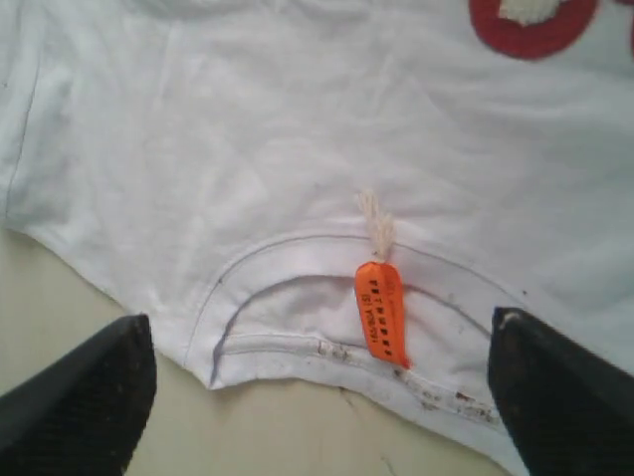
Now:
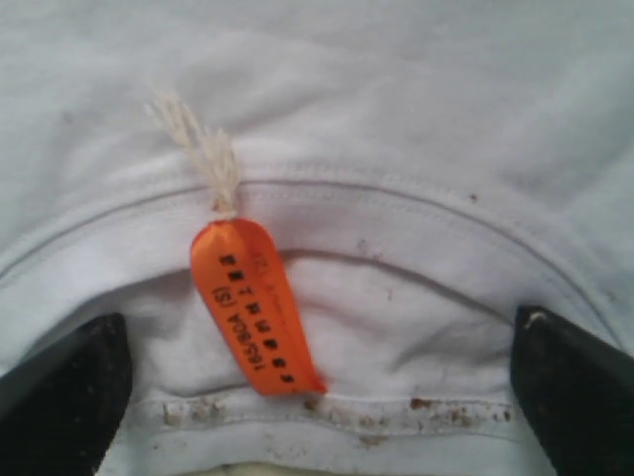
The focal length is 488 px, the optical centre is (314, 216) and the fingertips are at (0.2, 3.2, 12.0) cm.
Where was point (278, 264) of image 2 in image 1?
[400, 291]
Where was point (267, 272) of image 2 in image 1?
[392, 293]
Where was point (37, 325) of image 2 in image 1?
[272, 278]
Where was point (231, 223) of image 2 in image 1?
[380, 265]
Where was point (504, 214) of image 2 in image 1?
[541, 308]
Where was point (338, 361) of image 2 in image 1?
[420, 355]
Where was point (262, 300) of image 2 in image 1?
[386, 307]
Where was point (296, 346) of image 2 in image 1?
[397, 337]
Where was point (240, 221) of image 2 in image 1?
[385, 265]
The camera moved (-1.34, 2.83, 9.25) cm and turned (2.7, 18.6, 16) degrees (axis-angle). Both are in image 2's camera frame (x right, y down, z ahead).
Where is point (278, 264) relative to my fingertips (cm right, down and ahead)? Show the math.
Same point in image 1: (400, 291)
Lens distortion: small
With the camera's turn undone = (400, 291) rotated by (-2.7, -18.6, -16) degrees = (263, 309)
Disparity in y = 309 − 264 = 45 px
Pixels from centre = 309 − 216 = 93 px
Depth = (focal length × move down − pixels from centre × move ahead) / disparity = (488 × 2.83 − 93 × 9.25) / 45 = (1381.04 − 860.25) / 45 = 520.79 / 45 = 11.6 cm
Right of the camera = (x − centre x) × depth / focal length = (278 − 314) × 11.6 / 488 = -0.9 cm
Down from the camera = (y − centre y) × depth / focal length = (264 − 216) × 11.6 / 488 = 1.1 cm
From the fingertips = (right, down, depth) − fingertips = (-0.9, 1.1, 11.6) − (0.2, 3.2, 12.0) = (-1.1, -2.1, -0.4) cm
Between the fingers? no
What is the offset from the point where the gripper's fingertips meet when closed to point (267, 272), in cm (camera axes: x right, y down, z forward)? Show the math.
Same point in image 1: (392, 293)
Lens distortion: small
With the camera's turn undone = (392, 293) rotated by (-2.7, -18.6, -16) degrees = (256, 314)
Disparity in y = 314 − 272 = 42 px
Pixels from centre = 314 − 216 = 98 px
Depth = (focal length × move down − pixels from centre × move ahead) / disparity = (488 × 2.83 − 98 × 9.25) / 42 = (1381.04 − 906.5) / 42 = 474.54 / 42 = 11.3 cm
Right of the camera = (x − centre x) × depth / focal length = (267 − 314) × 11.3 / 488 = -1.1 cm
Down from the camera = (y − centre y) × depth / focal length = (272 − 216) × 11.3 / 488 = 1.3 cm
From the fingertips = (right, down, depth) − fingertips = (-1.1, 1.3, 11.3) − (0.2, 3.2, 12.0) = (-1.3, -1.9, -0.7) cm
Between the fingers? no
